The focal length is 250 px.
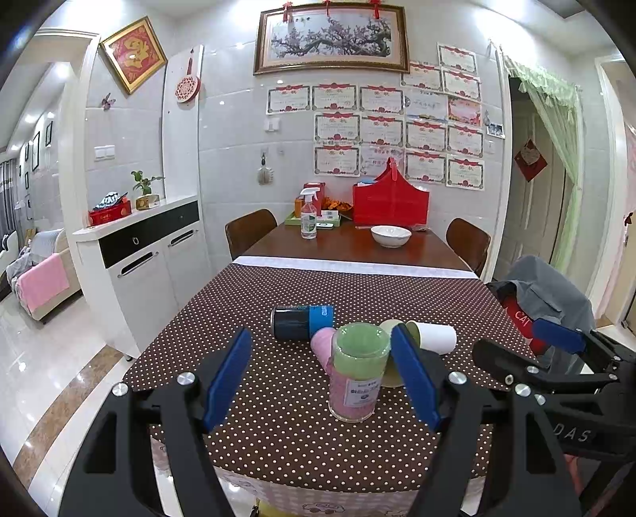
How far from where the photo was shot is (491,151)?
1.175m

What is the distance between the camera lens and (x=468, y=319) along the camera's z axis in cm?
49.8

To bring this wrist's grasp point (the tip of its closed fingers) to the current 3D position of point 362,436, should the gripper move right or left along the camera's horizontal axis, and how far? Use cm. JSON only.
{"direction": "right", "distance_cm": 5.7}

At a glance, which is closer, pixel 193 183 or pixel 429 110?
pixel 429 110

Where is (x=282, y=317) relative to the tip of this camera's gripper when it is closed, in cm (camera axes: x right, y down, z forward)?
(-6.7, 5.6, 29.8)

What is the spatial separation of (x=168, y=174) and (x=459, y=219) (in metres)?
2.003

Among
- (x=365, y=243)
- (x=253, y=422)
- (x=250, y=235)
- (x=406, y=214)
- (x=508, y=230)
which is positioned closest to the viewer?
(x=253, y=422)

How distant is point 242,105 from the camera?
1.293 meters

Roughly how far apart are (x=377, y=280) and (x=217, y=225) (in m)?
1.360

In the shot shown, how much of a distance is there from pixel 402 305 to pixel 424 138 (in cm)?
118.1

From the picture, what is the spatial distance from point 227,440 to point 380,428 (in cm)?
20.8

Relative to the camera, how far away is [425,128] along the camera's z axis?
1216 millimetres

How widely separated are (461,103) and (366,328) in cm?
159.0

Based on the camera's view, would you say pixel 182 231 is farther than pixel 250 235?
Yes

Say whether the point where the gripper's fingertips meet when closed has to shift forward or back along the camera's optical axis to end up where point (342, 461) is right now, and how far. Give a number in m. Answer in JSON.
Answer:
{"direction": "forward", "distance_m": 0.101}

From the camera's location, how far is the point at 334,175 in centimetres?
141.7

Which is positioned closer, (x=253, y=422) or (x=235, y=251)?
(x=253, y=422)

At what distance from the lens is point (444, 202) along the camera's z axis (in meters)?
1.372

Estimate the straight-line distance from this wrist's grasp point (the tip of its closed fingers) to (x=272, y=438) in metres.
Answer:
0.241

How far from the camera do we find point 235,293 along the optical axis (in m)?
0.614

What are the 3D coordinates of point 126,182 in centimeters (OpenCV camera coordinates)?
(-125.8, -54.3, 115.0)

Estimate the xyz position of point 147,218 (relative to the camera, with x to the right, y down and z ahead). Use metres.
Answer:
(-0.949, -0.264, 1.085)

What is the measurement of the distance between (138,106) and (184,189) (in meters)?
0.768

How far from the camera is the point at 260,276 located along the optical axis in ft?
2.322

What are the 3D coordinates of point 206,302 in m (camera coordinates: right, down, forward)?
(-0.284, 0.089, 0.565)

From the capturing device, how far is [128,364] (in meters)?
1.129

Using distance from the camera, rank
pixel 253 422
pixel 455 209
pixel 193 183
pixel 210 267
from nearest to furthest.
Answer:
pixel 253 422 < pixel 455 209 < pixel 193 183 < pixel 210 267
